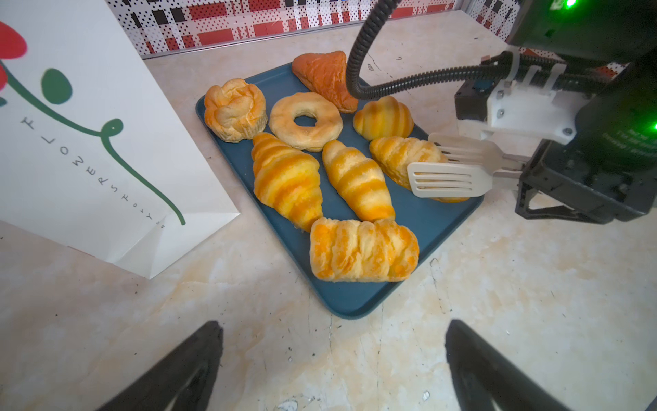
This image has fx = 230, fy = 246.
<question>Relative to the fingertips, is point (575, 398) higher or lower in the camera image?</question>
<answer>Lower</answer>
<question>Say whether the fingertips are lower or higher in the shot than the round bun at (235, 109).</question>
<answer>Lower</answer>
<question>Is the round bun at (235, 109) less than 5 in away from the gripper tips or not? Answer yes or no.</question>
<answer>No</answer>
